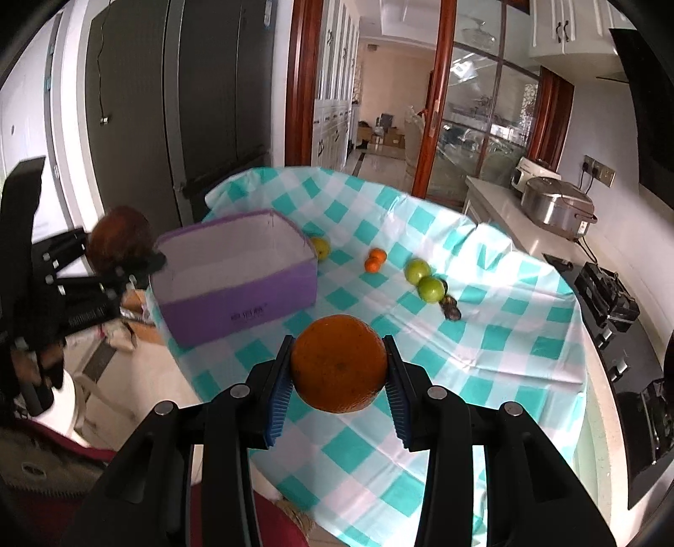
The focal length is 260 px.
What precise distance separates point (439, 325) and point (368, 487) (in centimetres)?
36.6

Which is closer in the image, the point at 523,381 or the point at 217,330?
the point at 523,381

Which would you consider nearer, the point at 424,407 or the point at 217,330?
the point at 424,407

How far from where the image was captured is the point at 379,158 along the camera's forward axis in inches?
172.54

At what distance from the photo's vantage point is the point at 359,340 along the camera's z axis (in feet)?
0.334

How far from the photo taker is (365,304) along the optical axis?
1.840 feet

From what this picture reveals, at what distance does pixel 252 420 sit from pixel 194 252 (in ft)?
2.001

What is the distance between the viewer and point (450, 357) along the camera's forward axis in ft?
1.519

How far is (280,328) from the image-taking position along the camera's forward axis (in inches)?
19.15

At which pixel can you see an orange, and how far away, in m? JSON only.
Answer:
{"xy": [339, 364], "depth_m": 0.096}

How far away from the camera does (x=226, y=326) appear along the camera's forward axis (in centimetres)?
43.9

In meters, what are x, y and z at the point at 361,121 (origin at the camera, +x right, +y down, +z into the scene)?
(0.504, -3.494, 4.969)

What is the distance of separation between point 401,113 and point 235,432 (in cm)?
615.8

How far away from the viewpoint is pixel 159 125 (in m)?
0.577

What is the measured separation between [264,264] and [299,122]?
105.7 cm

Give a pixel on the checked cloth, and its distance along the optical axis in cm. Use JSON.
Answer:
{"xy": [485, 379], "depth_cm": 40.0}

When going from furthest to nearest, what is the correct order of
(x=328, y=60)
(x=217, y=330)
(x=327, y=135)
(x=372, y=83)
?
(x=372, y=83), (x=327, y=135), (x=328, y=60), (x=217, y=330)

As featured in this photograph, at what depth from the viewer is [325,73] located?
1.523m

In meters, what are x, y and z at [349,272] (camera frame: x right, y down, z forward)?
(0.027, -0.019, 0.645)
